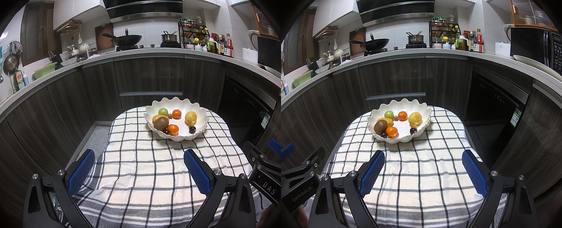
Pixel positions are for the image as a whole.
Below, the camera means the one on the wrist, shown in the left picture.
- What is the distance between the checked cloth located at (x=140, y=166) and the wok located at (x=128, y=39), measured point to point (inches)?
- My estimate is 41.6 in.
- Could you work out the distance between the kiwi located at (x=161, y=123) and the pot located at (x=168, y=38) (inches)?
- My estimate is 36.7 in.
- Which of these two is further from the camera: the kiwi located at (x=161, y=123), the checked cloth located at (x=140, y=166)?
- It's the kiwi.
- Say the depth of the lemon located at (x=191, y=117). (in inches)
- 17.0 in, roughly.
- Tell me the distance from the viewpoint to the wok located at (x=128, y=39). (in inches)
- Roughly 32.8 in from the viewpoint.
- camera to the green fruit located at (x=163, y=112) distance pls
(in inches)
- That's 19.5 in.
